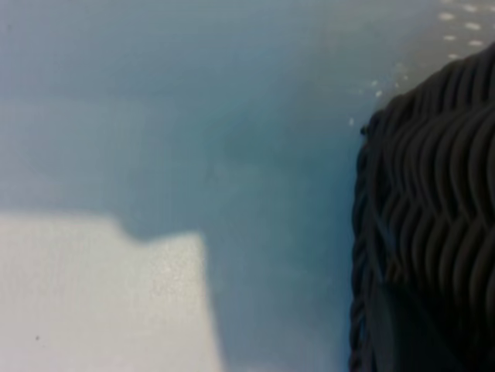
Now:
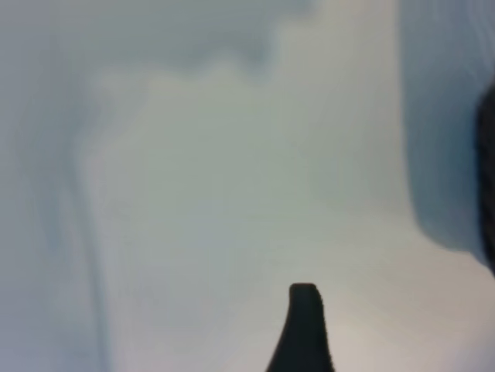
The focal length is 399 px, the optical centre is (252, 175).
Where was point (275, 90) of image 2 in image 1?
out of view
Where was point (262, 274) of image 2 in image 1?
out of view
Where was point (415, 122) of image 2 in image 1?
[292, 182]
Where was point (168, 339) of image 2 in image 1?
out of view
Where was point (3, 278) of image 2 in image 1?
out of view
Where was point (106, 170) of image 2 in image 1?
out of view
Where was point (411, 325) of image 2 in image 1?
out of view
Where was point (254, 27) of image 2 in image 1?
out of view
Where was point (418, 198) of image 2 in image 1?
[291, 314]
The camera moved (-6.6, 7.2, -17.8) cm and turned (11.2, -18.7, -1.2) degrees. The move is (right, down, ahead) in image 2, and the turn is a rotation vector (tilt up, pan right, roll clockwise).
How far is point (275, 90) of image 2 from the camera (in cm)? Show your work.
Same point in image 1: out of view, so can't triangulate
Depth ≈ 30.0 cm
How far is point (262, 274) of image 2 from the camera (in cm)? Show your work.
Same point in image 1: out of view, so can't triangulate
Depth ≈ 32.3 cm
